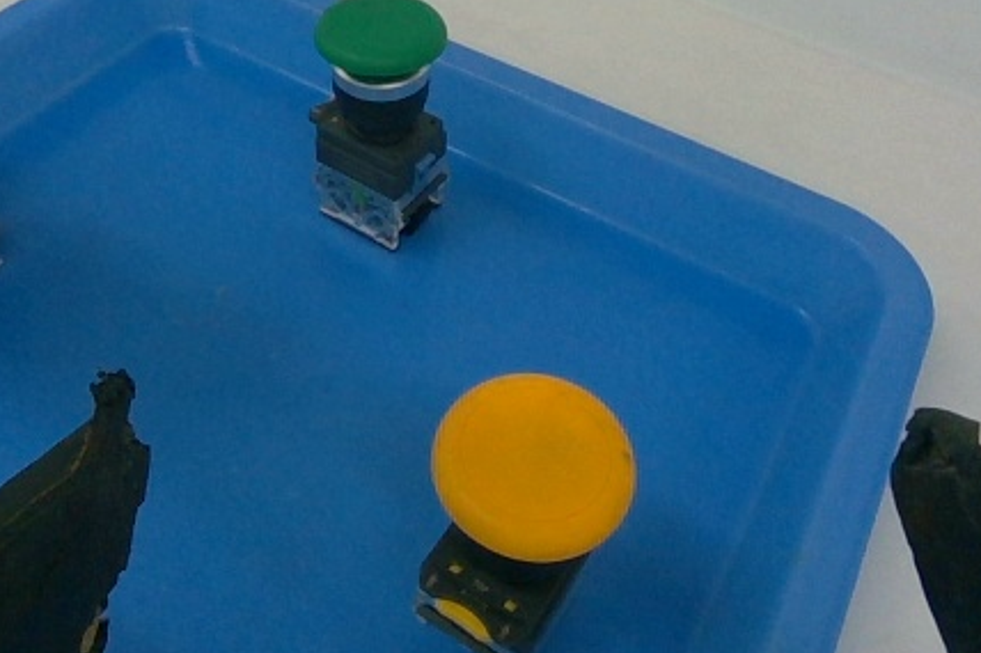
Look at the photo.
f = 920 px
If you set aside whichever of the yellow button near 532,466 and the green button near 379,40 is farther from the camera, is the yellow button near 532,466 what remains?
Answer: Yes
To shift the view from the green button near 379,40 toward the yellow button near 532,466, should the camera pan left or right?
Answer: Right
In a camera coordinate system whose z axis points into the scene, would the green button near 379,40 sit at a lower z than the yellow button near 532,466?
Answer: No
Scanning upward from the bottom edge of the image, which of the yellow button near 532,466 or the green button near 379,40 do you hit last?
Answer: The green button
In the camera image, the green button near 379,40 is absent from which side of the yellow button near 532,466: right or left?
Answer: Right
